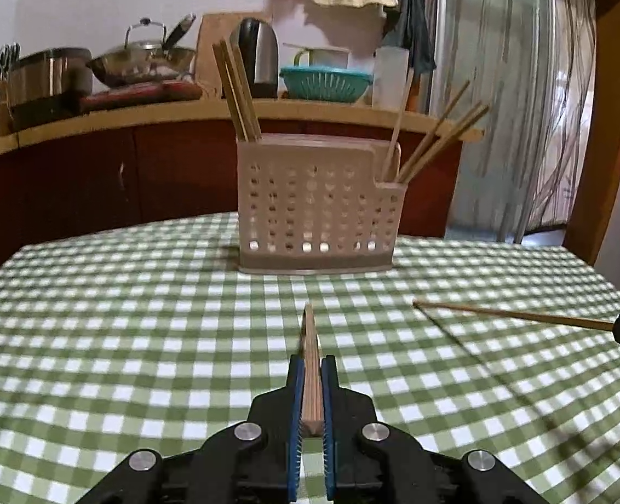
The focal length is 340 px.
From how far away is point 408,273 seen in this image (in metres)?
0.40

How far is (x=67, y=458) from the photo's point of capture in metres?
0.14

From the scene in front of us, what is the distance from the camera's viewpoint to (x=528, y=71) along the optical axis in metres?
1.28

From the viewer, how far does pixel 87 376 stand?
20.5 centimetres

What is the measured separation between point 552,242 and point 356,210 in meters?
2.18

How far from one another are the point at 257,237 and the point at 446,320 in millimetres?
212

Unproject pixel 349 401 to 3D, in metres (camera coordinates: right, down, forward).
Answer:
(0.011, 0.042, 0.088)

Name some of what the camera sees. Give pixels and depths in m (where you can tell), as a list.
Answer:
- kitchen counter (95, 121): 0.587 m
- wooden chopstick (310, 351)
- beige perforated utensil holder (319, 215): 0.347 m
- green checked cloth (95, 346): 0.238 m

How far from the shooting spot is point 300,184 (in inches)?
12.98

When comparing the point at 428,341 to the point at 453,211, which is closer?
the point at 428,341

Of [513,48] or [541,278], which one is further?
[513,48]

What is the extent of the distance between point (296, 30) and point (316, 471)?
1.27m

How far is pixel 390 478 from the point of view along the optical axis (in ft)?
0.18

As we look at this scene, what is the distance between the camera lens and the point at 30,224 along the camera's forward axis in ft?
2.18

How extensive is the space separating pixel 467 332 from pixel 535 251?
13.60 inches

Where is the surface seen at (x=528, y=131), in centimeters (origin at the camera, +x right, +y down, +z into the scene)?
(110.4, -64.5, 138.5)

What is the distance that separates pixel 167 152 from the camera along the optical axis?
0.65m

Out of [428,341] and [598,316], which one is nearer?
[428,341]
